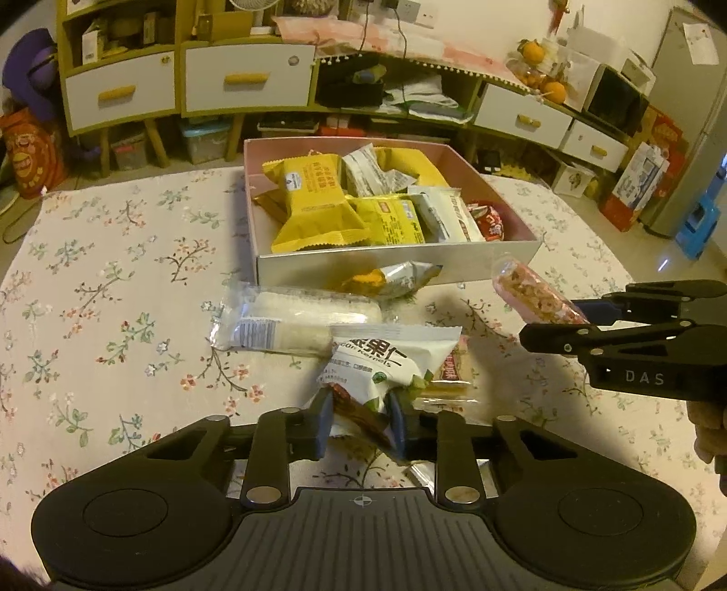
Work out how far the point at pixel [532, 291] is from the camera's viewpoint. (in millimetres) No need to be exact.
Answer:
Looks like 198 millimetres.
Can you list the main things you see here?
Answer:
Snack packets, an open box, a floral tablecloth, black grippers, drawers, a microwave
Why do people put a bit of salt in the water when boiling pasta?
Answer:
Salting the water seasons the pasta as it cooks.
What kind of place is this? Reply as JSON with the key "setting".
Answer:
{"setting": "indoor room with drawers and a microwave"}
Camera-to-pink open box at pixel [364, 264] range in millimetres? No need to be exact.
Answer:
That's 232 millimetres.
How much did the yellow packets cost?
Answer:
Can't tell from the photo
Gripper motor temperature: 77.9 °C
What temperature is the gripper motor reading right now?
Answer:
The gripper motor is reading 77.9 °C.
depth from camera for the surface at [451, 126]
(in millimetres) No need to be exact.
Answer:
About 1023 millimetres from the camera.
